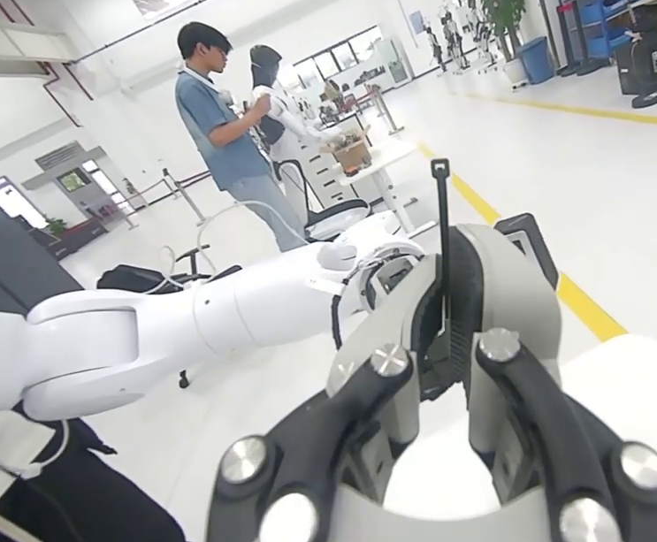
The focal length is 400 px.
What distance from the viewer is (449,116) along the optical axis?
5194 mm

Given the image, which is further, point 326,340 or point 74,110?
point 74,110

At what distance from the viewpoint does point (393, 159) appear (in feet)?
8.503

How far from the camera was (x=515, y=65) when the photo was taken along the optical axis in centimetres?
459.8

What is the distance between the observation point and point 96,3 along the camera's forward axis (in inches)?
257.01

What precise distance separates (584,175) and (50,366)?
105.14 inches

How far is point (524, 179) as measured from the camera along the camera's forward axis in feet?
8.556

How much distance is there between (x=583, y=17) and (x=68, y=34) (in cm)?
698.0

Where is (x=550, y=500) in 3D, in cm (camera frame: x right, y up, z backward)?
(3.4, -3.6, -5.6)

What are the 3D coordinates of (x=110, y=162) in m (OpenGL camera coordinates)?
(-3.160, 1.720, -7.258)

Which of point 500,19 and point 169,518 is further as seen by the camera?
point 500,19

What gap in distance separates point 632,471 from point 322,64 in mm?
7469

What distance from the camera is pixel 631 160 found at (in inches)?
80.39

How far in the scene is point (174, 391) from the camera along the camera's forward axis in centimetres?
281.5

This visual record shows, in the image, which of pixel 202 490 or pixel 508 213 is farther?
pixel 508 213

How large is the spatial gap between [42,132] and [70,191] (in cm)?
85.1

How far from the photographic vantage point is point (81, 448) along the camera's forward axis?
2.970ft

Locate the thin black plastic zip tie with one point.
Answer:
(439, 203)
